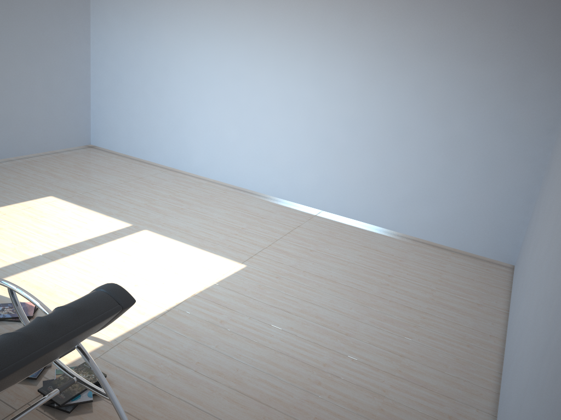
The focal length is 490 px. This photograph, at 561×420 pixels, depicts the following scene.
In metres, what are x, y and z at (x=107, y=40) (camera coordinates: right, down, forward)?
(-2.51, -2.47, 7.05)

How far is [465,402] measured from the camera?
3113 millimetres

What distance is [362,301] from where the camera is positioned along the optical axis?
165 inches

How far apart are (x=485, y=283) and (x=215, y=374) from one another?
3050 millimetres

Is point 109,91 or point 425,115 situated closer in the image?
point 425,115

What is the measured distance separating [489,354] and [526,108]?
2.57 metres

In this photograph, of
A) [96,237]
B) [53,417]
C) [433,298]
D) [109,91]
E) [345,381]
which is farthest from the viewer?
[109,91]

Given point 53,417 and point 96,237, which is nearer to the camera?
point 53,417

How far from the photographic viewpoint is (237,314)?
3.73m

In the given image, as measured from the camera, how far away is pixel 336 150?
5.87 meters

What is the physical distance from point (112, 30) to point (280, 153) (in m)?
3.13

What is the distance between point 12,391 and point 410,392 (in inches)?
93.6

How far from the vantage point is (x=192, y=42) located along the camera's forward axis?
6409 millimetres

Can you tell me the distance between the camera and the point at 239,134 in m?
6.43

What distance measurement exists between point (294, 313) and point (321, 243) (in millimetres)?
1506

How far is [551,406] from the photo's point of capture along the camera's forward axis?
164cm

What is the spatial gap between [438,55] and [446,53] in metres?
0.08

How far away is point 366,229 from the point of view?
5822 millimetres

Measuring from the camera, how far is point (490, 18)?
189 inches

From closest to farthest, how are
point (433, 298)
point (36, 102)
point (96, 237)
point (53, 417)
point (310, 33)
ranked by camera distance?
point (53, 417) → point (433, 298) → point (96, 237) → point (310, 33) → point (36, 102)

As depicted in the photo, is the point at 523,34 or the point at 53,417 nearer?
the point at 53,417

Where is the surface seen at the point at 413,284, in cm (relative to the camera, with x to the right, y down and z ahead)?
(127, 70, 461)

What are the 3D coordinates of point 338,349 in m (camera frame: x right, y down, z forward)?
(0.42, 1.00, 3.48)
